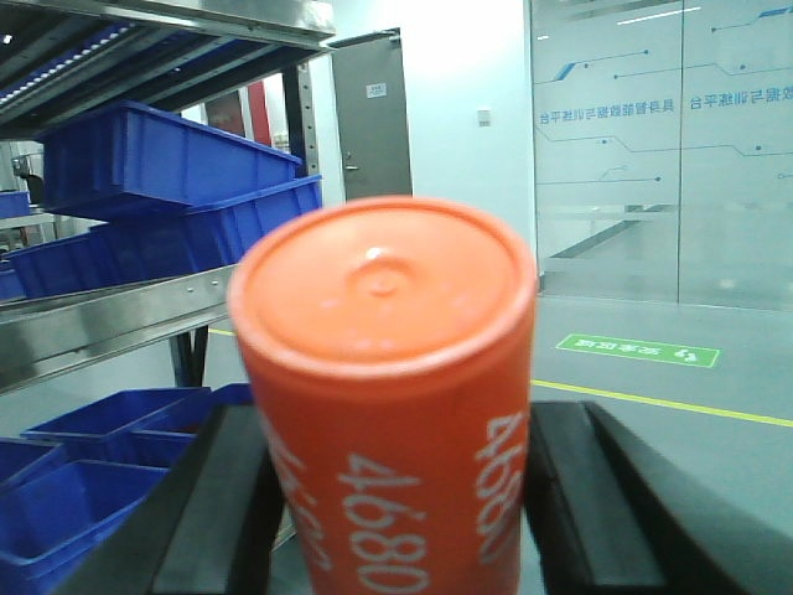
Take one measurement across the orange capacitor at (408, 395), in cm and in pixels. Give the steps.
Actual span ≈ 3.8 cm
Endpoints: (254, 395), (528, 395)
Span in the image = 528 - 254 = 274 px
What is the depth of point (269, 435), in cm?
8.8
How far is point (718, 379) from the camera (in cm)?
346.3
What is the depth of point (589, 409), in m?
0.10
